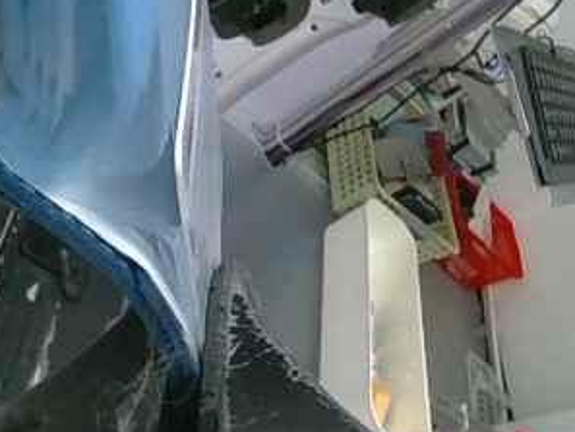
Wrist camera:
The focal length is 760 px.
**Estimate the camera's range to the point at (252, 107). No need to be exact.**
40 inches

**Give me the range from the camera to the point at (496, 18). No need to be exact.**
34 inches

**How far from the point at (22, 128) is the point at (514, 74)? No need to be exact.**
29 inches

